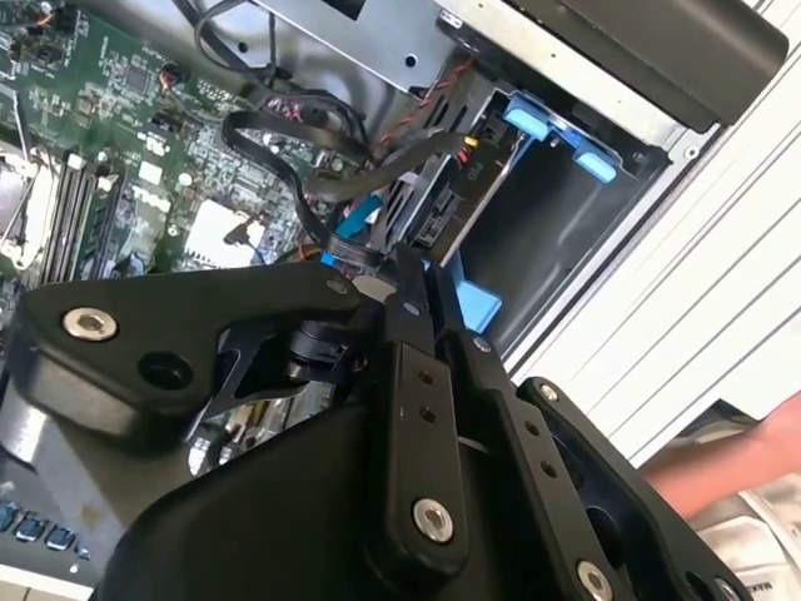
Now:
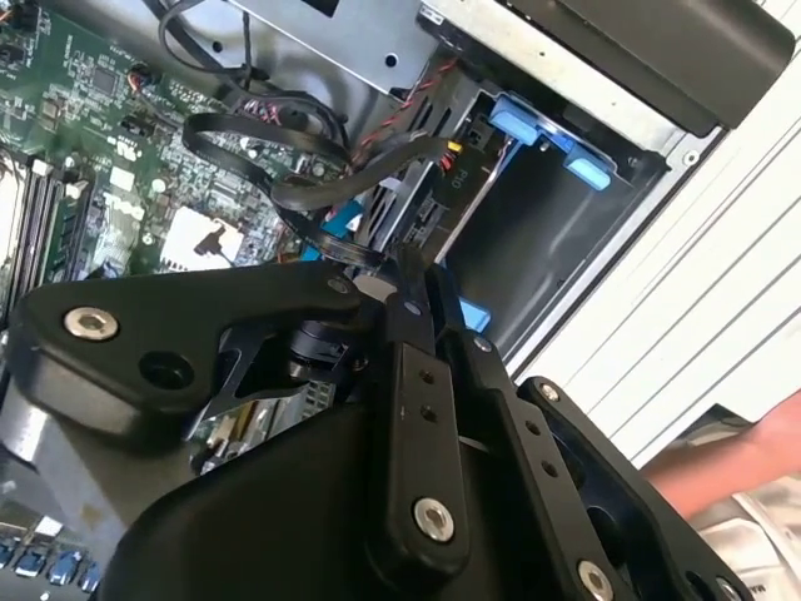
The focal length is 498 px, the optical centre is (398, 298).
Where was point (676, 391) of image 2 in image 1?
[681, 385]
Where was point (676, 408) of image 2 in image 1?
[681, 403]
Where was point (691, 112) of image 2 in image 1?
[692, 109]
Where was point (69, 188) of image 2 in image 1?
[101, 181]
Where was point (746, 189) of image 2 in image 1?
[751, 187]
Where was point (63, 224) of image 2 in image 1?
[95, 216]
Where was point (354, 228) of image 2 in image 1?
[372, 221]
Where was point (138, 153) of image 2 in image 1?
[166, 148]
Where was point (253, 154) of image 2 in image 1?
[275, 150]
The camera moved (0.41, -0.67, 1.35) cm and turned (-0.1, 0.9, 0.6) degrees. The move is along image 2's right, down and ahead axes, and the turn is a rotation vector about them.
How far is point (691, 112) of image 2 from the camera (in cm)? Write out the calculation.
Match in image 1: (692, 109)
Lens distortion: small
Without the rotation = (692, 109) rotated by (0.1, -0.9, -0.6) degrees = (680, 107)
Disparity in x = 680 − 691 = -11 px
Pixels from centre = 680 − 398 = 282 px
Depth = (focal length × move right − pixels from centre × move ahead) / disparity = (498 × 0.41 − 282 × 1.35) / (-11) = (204.18 − 380.7) / (-11) = -176.52 / (-11) = 16.0 cm
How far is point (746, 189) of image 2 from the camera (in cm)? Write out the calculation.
Match in image 1: (751, 187)
Lens distortion: small
Without the rotation = (751, 187) rotated by (0.1, -0.9, -0.6) degrees = (738, 184)
Disparity in x = 738 − 746 = -8 px, too small to triangulate
Estimated depth ≈ 33.7 cm
